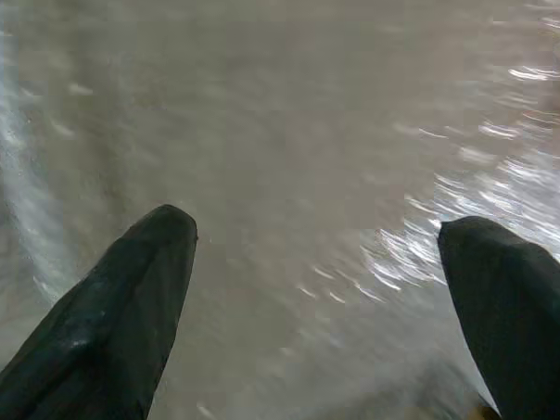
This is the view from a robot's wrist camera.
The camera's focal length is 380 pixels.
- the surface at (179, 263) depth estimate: 8.7 centimetres
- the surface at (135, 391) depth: 6.7 centimetres
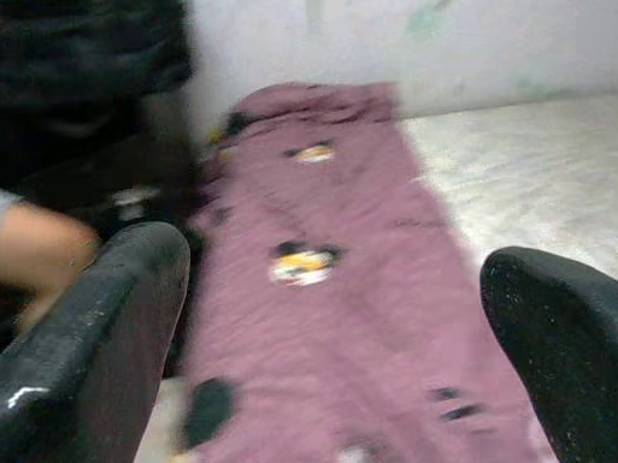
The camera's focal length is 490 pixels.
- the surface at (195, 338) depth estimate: 70.5 centimetres
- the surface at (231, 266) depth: 82.3 centimetres
